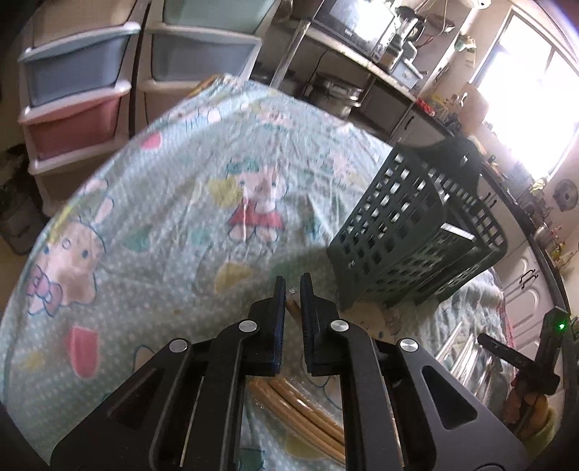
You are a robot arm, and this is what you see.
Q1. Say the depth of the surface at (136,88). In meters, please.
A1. 0.393 m

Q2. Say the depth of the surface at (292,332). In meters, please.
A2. 0.142 m

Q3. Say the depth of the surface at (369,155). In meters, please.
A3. 0.427 m

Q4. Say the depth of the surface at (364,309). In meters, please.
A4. 0.181 m

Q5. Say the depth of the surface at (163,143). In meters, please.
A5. 0.204 m

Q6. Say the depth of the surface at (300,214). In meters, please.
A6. 0.221 m

